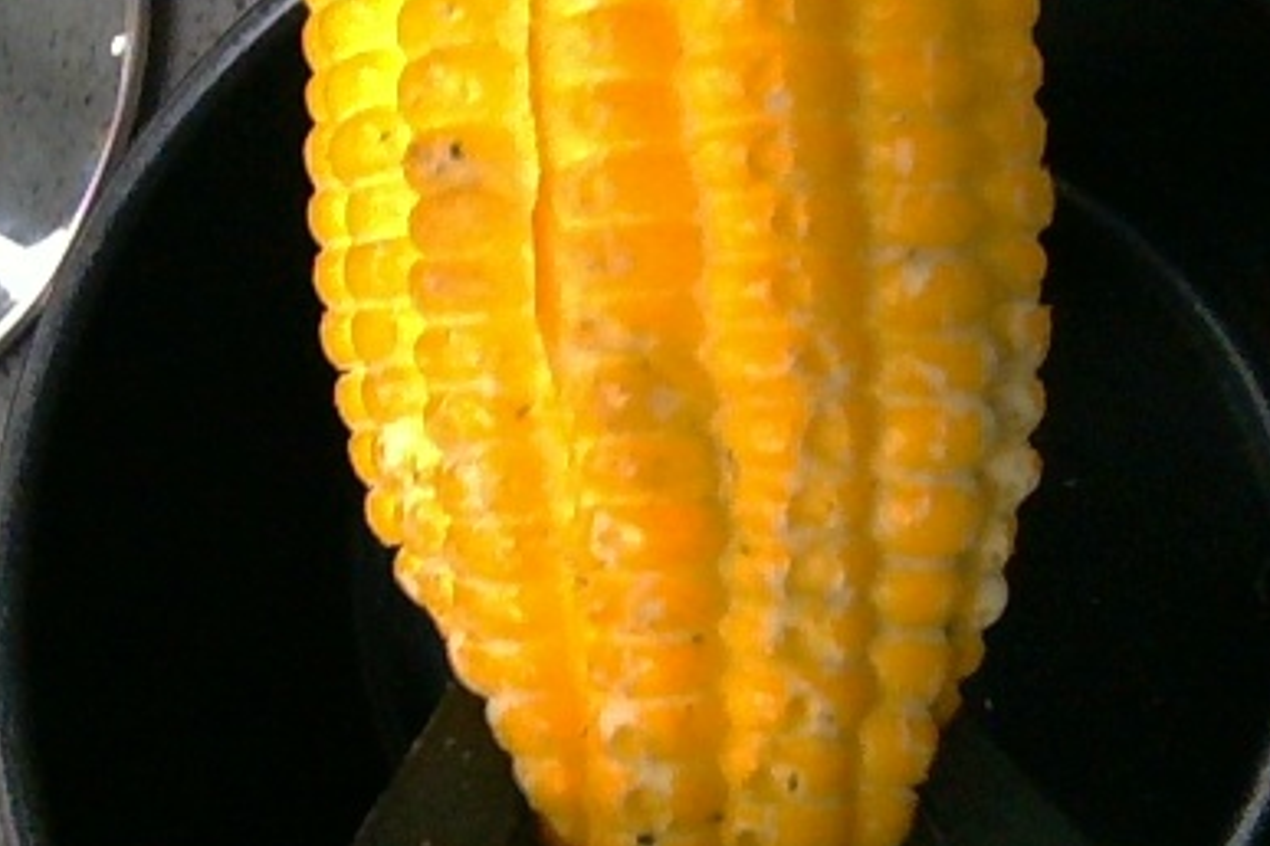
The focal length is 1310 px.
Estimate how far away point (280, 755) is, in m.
0.20
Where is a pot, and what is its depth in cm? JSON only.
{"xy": [1258, 519], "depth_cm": 18.7}
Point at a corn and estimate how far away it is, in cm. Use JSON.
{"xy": [674, 257], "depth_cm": 7.2}
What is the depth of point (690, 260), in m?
0.07
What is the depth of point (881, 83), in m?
0.07
